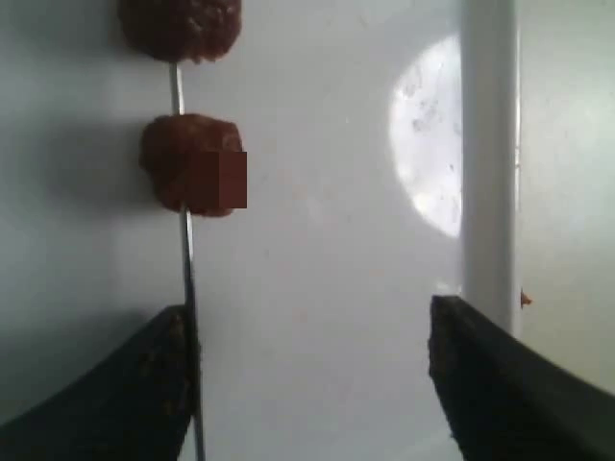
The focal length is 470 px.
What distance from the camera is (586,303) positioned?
0.225m

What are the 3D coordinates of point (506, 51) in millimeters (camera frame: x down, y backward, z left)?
(-57, -171, -72)

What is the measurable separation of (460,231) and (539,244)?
0.049 m

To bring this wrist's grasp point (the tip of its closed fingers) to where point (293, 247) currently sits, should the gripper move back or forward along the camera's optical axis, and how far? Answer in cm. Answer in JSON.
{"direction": "forward", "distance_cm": 2.2}

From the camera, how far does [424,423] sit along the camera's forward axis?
17.9 centimetres

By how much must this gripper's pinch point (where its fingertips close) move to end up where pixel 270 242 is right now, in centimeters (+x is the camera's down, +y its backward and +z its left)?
(-2.2, -1.8, 1.2)

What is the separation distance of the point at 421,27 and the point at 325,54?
0.127ft

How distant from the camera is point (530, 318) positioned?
0.675 ft

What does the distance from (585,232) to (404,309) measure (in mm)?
109

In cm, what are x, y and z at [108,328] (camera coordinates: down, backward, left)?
(3.0, -11.8, 4.9)

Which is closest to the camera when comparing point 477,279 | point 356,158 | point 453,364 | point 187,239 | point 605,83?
point 453,364

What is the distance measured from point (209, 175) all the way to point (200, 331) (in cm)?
4.8

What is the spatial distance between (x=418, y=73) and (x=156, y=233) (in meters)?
0.099

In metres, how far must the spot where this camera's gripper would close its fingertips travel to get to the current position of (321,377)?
0.040

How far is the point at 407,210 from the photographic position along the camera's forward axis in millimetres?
162

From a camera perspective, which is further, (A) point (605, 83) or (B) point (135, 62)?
(A) point (605, 83)

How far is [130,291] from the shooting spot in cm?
12.0

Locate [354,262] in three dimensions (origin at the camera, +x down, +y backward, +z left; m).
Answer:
(0.017, -0.153, -0.016)

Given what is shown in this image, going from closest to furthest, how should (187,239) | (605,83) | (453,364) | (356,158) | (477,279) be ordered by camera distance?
(453,364), (187,239), (356,158), (477,279), (605,83)

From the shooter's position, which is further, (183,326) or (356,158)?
(356,158)

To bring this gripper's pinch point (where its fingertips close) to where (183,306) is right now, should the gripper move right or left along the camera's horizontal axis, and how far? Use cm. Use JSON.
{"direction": "left", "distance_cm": 3.1}

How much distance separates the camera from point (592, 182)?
21.6 centimetres

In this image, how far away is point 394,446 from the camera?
172mm

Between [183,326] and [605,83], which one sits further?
[605,83]

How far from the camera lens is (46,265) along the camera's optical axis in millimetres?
110

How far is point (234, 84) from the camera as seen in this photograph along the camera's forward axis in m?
0.127

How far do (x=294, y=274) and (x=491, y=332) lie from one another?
2.47 inches
